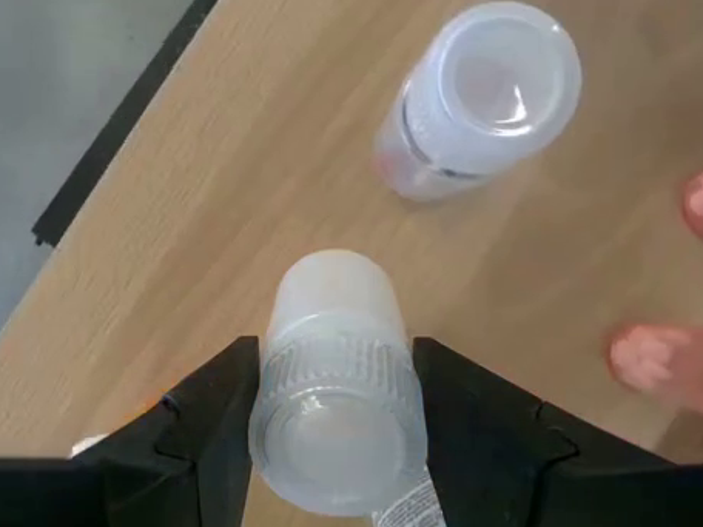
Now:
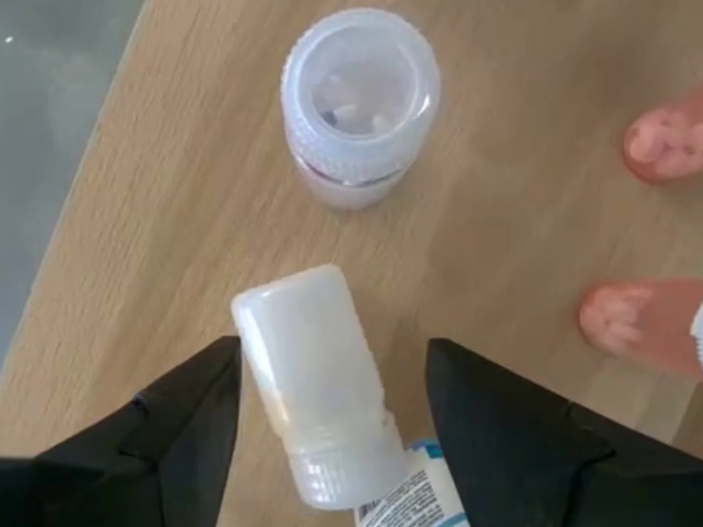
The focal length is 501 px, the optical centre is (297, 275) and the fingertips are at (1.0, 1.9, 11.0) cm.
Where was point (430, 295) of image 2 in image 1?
[472, 301]
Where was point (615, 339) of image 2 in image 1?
[644, 375]
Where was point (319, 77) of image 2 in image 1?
[463, 57]
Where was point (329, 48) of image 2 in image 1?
[477, 34]
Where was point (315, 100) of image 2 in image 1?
[455, 78]
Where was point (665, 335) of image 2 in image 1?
[691, 377]
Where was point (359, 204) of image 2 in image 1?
[427, 198]
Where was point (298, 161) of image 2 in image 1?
[397, 136]
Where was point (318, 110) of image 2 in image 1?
[456, 87]
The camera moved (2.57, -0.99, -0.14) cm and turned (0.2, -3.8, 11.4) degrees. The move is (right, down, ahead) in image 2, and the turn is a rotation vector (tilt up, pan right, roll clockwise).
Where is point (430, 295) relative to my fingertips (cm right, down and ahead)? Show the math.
In image 1: (472, 301)
Lens distortion: small
Corrected for the turn = (472, 301) rotated by (-0.2, 3.8, -11.4) degrees = (512, 264)
Disparity in x = 512 - 430 = 82 px
Pixels from centre = 512 - 297 = 215 px
Depth = (focal length × move right - pixels from centre × move ahead) / disparity = (501 × 2.57 - 215 × (-0.14)) / 82 = (1287.57 - (-30.1)) / 82 = 1317.67 / 82 = 16.1 cm
Right of the camera = (x - centre x) × depth / focal length = (430 - 297) × 16.1 / 501 = 4.3 cm
Down from the camera = (y - centre y) × depth / focal length = (295 - 275) × 16.1 / 501 = 0.6 cm
Offset = (right, down, depth) - fingertips = (4.3, 0.6, 16.1) - (1.0, 1.9, 11.0) = (3.3, -1.3, 5.1) cm
Is that point where the fingertips would close? no
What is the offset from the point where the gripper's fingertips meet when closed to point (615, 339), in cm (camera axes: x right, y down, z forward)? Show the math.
In image 1: (644, 375)
Lens distortion: small
Corrected for the turn = (644, 375) rotated by (-0.2, 3.8, -11.4) degrees = (710, 304)
Disparity in x = 710 - 615 = 95 px
Pixels from centre = 710 - 297 = 413 px
Depth = (focal length × move right - pixels from centre × move ahead) / disparity = (501 × 2.57 - 413 × (-0.14)) / 95 = (1287.57 - (-57.82)) / 95 = 1345.39 / 95 = 14.2 cm
Right of the camera = (x - centre x) × depth / focal length = (615 - 297) × 14.2 / 501 = 9.0 cm
Down from the camera = (y - centre y) × depth / focal length = (339 - 275) × 14.2 / 501 = 1.8 cm
Offset = (right, down, depth) - fingertips = (9.0, 1.8, 14.2) - (1.0, 1.9, 11.0) = (8.0, -0.1, 3.2) cm
Is that point where the fingertips would close? no
